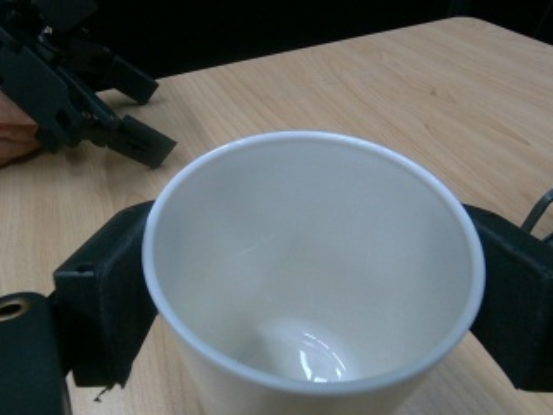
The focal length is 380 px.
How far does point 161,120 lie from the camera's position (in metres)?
0.313

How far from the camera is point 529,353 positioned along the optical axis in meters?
0.070

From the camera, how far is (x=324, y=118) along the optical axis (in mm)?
313

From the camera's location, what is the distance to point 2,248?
206mm

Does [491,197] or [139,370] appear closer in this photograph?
[139,370]

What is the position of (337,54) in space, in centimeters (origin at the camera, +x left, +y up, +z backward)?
(-6.6, 16.5, -40.7)

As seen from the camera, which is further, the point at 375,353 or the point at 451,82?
the point at 451,82

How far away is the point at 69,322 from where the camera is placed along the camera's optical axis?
65 mm

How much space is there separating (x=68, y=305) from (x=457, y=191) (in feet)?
0.798

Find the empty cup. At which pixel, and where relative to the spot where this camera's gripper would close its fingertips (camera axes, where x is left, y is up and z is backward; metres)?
(313, 286), offset (-0.009, -0.023, -0.030)

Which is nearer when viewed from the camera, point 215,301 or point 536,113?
point 215,301

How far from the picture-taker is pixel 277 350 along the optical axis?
147 mm

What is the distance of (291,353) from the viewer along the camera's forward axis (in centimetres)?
14.5

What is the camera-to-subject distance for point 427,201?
9.1cm

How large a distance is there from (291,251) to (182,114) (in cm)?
22.6

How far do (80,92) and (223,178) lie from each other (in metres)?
0.157

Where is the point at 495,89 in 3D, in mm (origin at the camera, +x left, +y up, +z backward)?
(-204, 111, -355)

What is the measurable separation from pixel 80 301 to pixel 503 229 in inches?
3.38
